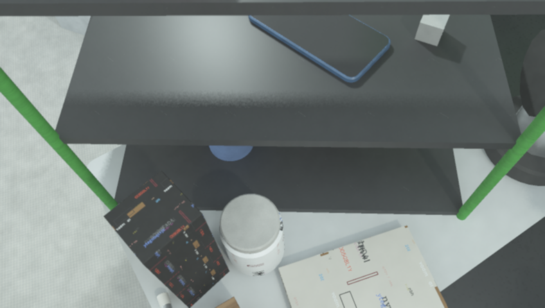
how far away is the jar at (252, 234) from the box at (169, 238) ~125 mm
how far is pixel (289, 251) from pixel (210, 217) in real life I'd say 119 mm.
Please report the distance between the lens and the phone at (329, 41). It's 520 mm away.
